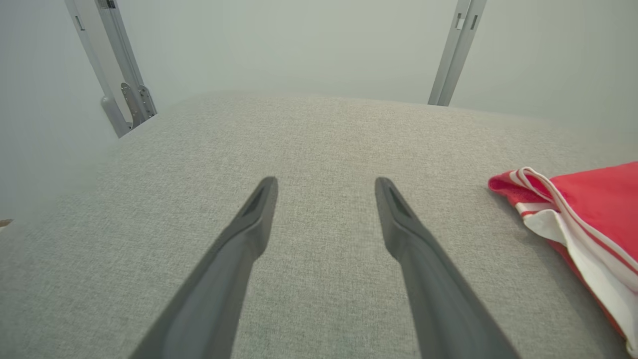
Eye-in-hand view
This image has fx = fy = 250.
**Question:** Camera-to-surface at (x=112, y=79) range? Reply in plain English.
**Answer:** The camera sees the surface at (x=112, y=79) at a depth of 751 millimetres.

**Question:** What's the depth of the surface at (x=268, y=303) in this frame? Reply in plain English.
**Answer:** The surface at (x=268, y=303) sits 168 millimetres from the camera.

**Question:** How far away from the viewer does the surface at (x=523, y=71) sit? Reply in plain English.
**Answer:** The depth of the surface at (x=523, y=71) is 687 millimetres.

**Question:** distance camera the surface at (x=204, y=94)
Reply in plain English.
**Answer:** The camera sees the surface at (x=204, y=94) at a depth of 482 millimetres.

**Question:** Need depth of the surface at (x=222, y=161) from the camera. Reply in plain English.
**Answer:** The camera sees the surface at (x=222, y=161) at a depth of 281 millimetres.

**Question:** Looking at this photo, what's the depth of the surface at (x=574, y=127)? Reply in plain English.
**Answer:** From the viewpoint of this photo, the surface at (x=574, y=127) is 406 millimetres away.

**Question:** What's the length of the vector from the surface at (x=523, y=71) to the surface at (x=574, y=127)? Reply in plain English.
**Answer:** A straight line from the surface at (x=523, y=71) to the surface at (x=574, y=127) would be 382 millimetres long.

